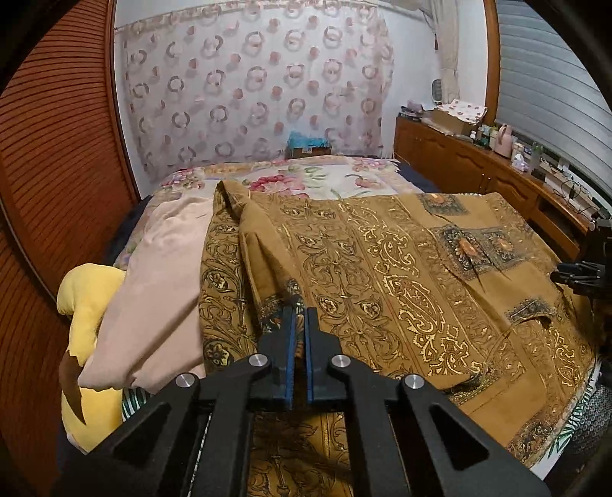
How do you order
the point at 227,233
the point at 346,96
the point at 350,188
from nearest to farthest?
the point at 227,233
the point at 350,188
the point at 346,96

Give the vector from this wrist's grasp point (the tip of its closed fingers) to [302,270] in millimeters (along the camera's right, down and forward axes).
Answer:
(2, -24, 87)

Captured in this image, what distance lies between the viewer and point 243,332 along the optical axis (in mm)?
151

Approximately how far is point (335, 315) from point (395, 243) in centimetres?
12.6

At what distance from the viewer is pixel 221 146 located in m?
1.731

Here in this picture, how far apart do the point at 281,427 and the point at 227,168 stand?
50.84 inches

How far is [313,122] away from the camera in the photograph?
176.1 centimetres

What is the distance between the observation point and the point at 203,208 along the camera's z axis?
272 millimetres

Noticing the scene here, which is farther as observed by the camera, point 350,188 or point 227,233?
point 350,188

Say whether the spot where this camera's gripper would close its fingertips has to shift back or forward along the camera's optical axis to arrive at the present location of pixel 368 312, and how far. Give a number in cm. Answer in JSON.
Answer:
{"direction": "forward", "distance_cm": 6.4}

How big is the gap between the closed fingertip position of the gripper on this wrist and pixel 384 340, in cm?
8.9

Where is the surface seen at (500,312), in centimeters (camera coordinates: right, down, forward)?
(21.5, 5.9, 18.2)

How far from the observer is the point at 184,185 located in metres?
1.023

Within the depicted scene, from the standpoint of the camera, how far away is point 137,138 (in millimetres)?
1472

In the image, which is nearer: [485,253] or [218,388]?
[218,388]

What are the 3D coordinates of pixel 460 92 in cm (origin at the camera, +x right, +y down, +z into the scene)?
(139.7, -144.9, 132.3)

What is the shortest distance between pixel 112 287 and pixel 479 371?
0.501 m

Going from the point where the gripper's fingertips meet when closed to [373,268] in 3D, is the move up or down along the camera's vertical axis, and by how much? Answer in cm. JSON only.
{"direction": "up", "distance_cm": 2.4}

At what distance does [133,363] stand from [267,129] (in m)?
1.967

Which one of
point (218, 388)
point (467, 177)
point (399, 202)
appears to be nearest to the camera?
point (218, 388)

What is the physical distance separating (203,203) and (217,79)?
1784 mm

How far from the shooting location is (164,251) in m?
0.217

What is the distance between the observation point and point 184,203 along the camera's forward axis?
278mm

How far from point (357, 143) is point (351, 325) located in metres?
2.099

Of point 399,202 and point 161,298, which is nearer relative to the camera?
point 161,298

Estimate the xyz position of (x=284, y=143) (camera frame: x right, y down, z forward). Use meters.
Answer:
(-0.140, -0.963, 1.839)

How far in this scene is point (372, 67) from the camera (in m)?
1.464
